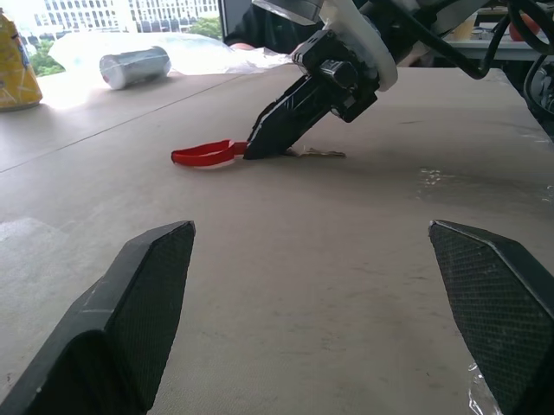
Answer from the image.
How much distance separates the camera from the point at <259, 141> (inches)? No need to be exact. 10 in.
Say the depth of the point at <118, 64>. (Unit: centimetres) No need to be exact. 51 cm.
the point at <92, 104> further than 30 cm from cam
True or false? True.
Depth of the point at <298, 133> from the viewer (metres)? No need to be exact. 0.26 m.
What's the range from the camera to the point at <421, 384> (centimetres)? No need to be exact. 10 cm.
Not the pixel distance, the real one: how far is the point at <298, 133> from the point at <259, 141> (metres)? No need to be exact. 0.03 m.
